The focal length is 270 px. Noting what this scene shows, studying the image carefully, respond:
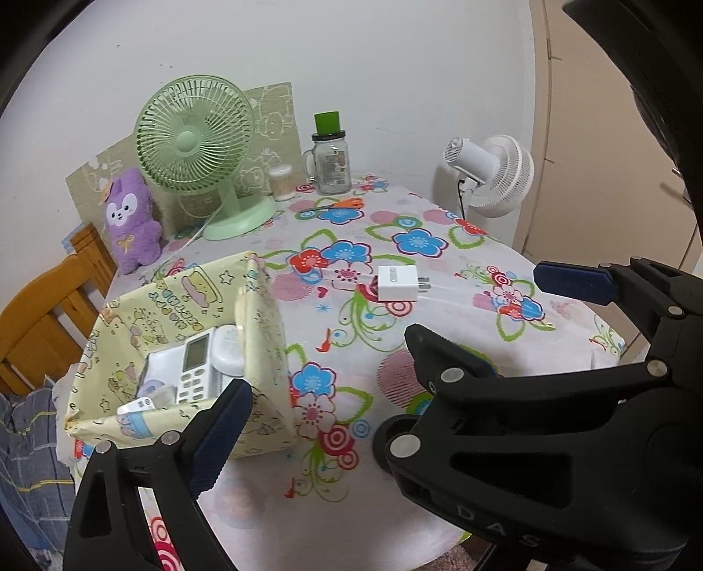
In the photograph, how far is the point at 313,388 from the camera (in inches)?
9.32

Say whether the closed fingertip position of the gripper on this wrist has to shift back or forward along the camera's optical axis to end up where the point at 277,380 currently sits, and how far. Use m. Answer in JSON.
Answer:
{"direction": "forward", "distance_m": 0.052}

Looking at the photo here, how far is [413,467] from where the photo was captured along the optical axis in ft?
0.18

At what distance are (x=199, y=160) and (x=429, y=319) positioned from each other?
1.340 ft

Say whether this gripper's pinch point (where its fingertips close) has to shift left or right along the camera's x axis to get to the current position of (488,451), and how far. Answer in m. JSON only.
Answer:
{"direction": "right", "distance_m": 0.030}

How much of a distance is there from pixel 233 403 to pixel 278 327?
0.16 metres

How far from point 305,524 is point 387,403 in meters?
0.12

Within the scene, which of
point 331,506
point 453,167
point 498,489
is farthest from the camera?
point 453,167

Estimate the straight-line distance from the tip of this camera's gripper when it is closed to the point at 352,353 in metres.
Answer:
0.13

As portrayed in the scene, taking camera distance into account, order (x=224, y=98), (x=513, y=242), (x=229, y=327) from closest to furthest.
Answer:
(x=229, y=327) → (x=224, y=98) → (x=513, y=242)

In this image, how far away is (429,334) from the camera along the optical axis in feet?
0.33

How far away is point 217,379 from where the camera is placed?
22.5 cm

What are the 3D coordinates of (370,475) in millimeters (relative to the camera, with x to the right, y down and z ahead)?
(12, 129, 178)

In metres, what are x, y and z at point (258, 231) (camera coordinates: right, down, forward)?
(-0.182, -0.143, 0.474)

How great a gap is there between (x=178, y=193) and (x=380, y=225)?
1.204ft

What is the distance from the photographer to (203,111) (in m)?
0.28

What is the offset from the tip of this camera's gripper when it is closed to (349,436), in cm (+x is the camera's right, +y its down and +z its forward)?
(-0.4, 7.1, 7.2)

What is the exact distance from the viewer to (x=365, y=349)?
0.27 metres

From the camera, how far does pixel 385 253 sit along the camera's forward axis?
379mm

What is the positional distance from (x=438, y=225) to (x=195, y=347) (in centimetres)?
40.2

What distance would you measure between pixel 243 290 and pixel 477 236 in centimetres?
35.9

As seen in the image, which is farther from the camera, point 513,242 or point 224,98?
point 513,242

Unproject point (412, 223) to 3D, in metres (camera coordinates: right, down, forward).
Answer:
(0.100, -0.143, 0.439)

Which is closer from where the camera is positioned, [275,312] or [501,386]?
[501,386]

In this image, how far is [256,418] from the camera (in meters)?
0.14

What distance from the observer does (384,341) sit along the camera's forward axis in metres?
0.27
